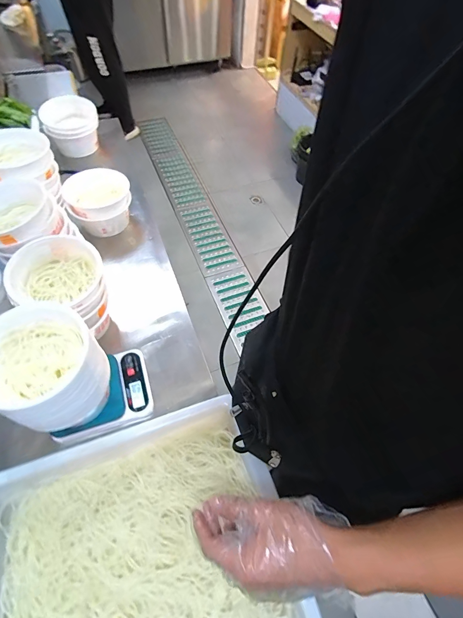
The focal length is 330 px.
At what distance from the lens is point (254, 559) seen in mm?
318

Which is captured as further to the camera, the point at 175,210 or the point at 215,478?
the point at 175,210

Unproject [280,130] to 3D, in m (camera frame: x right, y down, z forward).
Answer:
(0.361, -1.301, 2.400)

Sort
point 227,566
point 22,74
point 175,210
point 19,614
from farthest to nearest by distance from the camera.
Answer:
point 175,210, point 22,74, point 19,614, point 227,566

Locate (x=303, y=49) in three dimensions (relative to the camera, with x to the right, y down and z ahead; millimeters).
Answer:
(510, -1830, 2320)

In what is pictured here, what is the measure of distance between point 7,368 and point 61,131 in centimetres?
88.5

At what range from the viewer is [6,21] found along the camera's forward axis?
1561 millimetres

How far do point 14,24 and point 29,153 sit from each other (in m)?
1.416

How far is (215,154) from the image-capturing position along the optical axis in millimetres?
2388

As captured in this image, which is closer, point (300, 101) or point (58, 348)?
point (58, 348)

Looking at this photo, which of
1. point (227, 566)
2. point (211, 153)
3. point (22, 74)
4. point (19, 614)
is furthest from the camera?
point (211, 153)

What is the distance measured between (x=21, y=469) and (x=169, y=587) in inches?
11.13

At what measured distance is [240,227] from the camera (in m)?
2.074

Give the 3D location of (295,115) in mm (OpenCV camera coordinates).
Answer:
(470, -1417, 2403)

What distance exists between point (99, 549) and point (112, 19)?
9.428ft

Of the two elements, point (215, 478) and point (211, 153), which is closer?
point (215, 478)

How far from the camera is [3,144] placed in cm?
78.1

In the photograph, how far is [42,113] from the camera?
1.019m

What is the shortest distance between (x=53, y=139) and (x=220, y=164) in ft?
4.815

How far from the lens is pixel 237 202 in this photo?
7.176 feet

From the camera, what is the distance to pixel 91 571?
48.7cm

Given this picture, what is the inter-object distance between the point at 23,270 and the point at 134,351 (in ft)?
0.877

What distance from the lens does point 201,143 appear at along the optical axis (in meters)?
2.425
